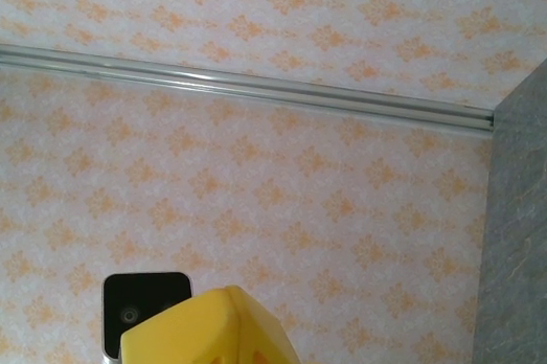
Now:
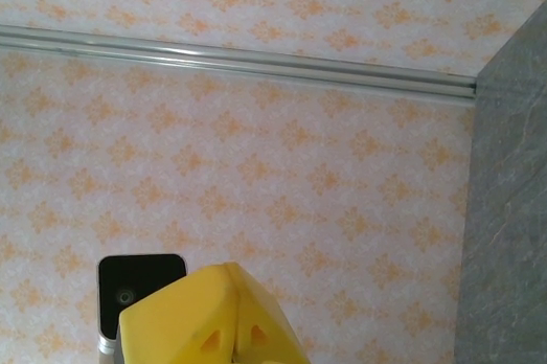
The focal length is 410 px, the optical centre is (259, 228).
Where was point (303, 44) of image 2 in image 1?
[323, 73]
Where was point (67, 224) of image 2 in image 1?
[82, 242]
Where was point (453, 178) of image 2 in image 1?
[469, 209]
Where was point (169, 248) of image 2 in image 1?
[182, 269]
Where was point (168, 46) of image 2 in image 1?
[189, 71]
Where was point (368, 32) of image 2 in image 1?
[387, 65]
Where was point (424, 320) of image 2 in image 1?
[438, 352]
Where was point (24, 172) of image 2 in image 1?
[43, 189]
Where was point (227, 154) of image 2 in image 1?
[243, 178]
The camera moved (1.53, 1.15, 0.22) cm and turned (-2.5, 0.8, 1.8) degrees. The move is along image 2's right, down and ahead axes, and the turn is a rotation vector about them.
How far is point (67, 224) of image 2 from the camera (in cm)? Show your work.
Match in image 1: (82, 242)
Lens distortion: small
Corrected for the turn = (82, 242) rotated by (2.5, -0.8, -1.8) degrees = (76, 230)
Shift in x = 76 - 67 = 9 px, too small to triangulate
Depth ≈ 73.5 cm
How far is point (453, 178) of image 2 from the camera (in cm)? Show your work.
Match in image 1: (469, 209)
Lens distortion: small
Corrected for the turn = (469, 209) rotated by (2.5, -0.8, -1.8) degrees = (462, 185)
Shift in x = 462 - 453 = 9 px, too small to triangulate
Depth ≈ 69.8 cm
